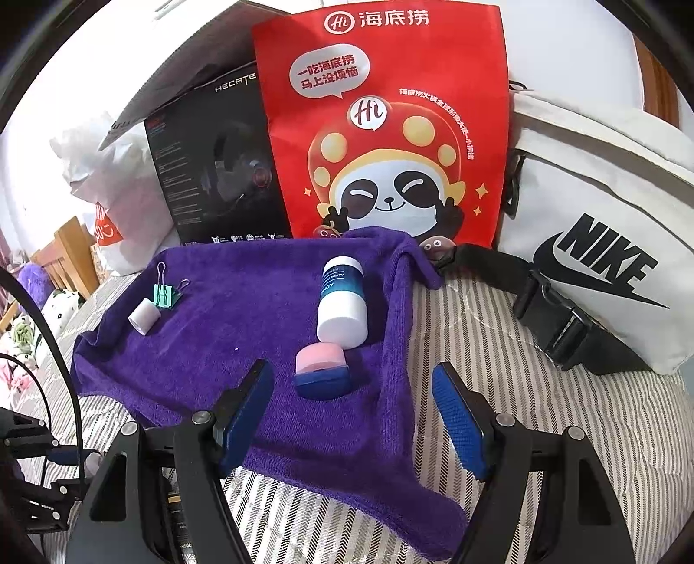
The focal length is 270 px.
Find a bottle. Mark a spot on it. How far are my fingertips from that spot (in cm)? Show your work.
Where the fingertips would meet: pixel (354, 368), depth ≈ 12.9 cm
Bottle: pixel (343, 304), depth ≈ 18.3 cm
Ahead = object depth - fingertip depth = 18.3 - 12.9 = 5.4 cm
Right of the fingertips ≈ -0.7 cm
Down from the fingertips ≈ -3.0 cm
Distance = sqrt(ahead^2 + right^2 + down^2) = sqrt(5.4^2 + (-0.7)^2 + (-3.0)^2) = 6.2 cm
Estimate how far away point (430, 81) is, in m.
0.17
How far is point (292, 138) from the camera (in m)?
0.22
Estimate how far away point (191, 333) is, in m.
0.22
